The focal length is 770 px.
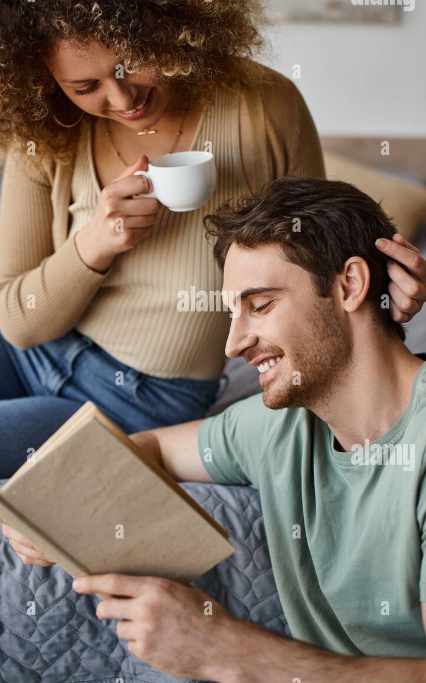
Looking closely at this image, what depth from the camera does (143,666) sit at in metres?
1.17

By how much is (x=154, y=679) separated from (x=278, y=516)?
0.31 meters

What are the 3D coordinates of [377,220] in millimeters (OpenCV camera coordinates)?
(231, -170, 1080)

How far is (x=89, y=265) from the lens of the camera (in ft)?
4.20

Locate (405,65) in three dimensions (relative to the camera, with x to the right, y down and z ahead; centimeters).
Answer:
(79, -114, 318)

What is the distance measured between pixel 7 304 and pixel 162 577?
0.65 metres

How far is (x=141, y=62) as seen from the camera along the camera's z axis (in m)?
1.12

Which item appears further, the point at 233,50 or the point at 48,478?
the point at 233,50

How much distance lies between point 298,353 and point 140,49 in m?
0.50

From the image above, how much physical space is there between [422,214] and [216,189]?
1856 millimetres

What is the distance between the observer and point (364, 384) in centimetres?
102

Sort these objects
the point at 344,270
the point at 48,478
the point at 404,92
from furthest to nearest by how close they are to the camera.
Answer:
the point at 404,92, the point at 344,270, the point at 48,478

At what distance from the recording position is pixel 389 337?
1050 mm

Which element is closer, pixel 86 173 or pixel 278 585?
pixel 278 585

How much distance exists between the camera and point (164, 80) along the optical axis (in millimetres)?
1195

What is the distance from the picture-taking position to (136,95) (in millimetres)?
1179

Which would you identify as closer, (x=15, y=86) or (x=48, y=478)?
(x=48, y=478)

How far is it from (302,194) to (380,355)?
26 centimetres

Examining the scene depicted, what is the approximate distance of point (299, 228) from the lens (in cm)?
105

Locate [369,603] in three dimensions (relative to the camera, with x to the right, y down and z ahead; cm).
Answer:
(20, 34, 100)

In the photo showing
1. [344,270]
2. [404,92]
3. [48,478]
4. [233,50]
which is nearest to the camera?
[48,478]

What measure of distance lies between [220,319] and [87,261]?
251mm

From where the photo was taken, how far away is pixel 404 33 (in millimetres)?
3144
